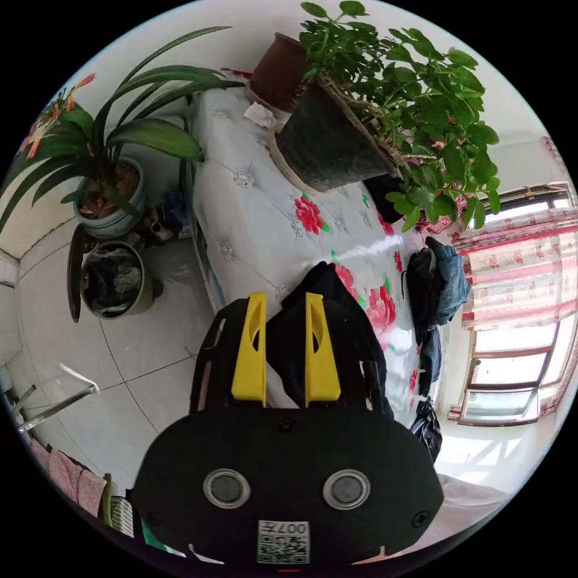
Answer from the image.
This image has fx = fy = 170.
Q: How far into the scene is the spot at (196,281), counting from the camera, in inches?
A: approx. 32 in
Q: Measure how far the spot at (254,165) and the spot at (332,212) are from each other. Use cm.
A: approx. 17 cm
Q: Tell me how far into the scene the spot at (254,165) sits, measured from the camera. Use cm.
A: approx. 21 cm
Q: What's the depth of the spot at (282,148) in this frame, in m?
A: approx. 0.21 m
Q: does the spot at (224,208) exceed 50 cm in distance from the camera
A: no
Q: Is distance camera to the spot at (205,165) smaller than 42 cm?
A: yes
